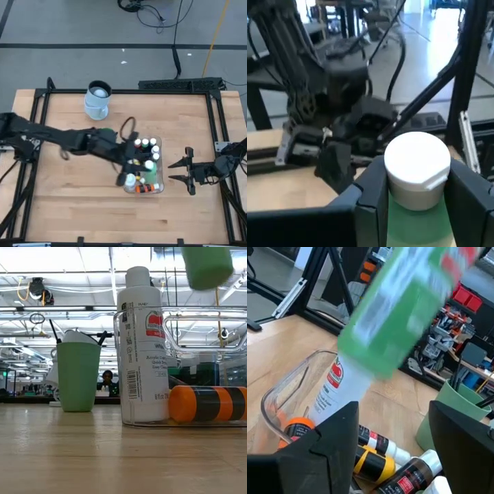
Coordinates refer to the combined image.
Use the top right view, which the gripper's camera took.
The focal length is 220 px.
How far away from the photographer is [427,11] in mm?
4991

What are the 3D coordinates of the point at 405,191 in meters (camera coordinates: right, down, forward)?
(0.014, 0.026, 0.085)

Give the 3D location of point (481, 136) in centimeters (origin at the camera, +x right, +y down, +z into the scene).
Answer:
(30.7, 3.5, 58.3)

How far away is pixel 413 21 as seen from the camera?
16.088ft

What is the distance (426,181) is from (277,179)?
0.505 metres

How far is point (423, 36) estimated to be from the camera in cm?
475.9

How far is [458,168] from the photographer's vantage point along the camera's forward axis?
0.086 metres

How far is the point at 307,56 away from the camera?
1.301ft

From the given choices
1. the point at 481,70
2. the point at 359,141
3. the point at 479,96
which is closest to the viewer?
the point at 359,141

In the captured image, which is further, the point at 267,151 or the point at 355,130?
the point at 267,151

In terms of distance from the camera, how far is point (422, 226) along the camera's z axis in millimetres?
95

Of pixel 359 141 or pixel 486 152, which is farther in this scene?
pixel 486 152

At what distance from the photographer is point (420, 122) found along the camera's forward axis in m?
0.641

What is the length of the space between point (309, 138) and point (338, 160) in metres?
0.050

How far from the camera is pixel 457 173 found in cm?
8.1

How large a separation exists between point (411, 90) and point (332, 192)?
2.418m
